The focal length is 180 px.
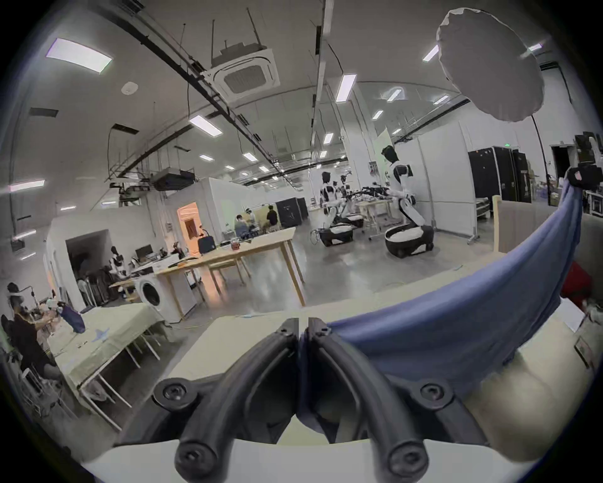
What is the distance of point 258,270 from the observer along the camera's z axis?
3434 millimetres

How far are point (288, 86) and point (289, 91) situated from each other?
12.84 inches

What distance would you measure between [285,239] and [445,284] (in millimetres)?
1283

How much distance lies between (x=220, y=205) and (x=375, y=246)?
5.93 metres

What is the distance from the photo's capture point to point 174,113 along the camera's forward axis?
130.39 inches

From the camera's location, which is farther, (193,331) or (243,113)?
(243,113)

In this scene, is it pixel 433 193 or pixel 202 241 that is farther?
pixel 433 193

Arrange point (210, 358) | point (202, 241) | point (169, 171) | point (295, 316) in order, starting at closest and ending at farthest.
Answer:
point (210, 358), point (295, 316), point (202, 241), point (169, 171)

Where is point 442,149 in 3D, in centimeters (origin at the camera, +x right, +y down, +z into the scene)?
(220.7, -144.6, 196.7)

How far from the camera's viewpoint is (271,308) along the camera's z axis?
75.08 inches

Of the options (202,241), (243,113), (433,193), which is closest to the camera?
(202,241)

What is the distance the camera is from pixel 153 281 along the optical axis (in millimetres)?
1713

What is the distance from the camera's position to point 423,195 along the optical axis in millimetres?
2810

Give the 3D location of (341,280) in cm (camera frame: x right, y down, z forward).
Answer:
(49.8, 47.2, 217.0)

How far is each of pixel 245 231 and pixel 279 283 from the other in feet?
13.54

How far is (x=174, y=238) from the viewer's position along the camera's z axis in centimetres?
627.6

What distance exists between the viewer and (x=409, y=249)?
211.6 centimetres

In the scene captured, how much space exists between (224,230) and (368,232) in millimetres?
5248

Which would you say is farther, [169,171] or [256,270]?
[169,171]

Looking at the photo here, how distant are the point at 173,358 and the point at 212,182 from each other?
20.974ft

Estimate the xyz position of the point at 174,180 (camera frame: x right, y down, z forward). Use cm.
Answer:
(-457.2, -220.2, 511.6)

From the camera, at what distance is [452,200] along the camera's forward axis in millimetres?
2133

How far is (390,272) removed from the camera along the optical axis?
1.97 m
